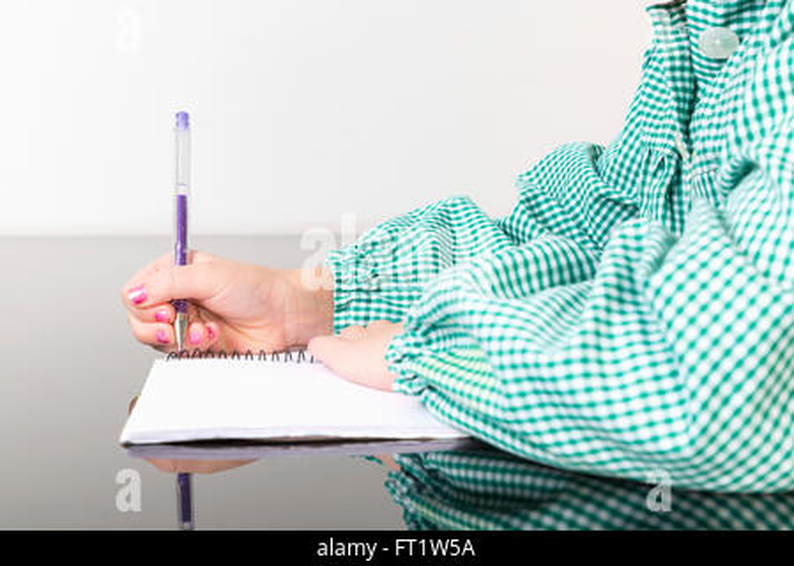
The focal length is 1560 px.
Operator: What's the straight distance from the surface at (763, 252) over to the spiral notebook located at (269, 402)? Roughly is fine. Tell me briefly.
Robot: Approximately 29 centimeters.
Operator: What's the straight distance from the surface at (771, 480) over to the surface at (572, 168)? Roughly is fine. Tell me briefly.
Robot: Approximately 36 centimeters.
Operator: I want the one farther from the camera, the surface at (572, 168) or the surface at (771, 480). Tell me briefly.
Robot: It's the surface at (572, 168).
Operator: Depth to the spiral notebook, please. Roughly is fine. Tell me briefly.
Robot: Maybe 90 centimeters.
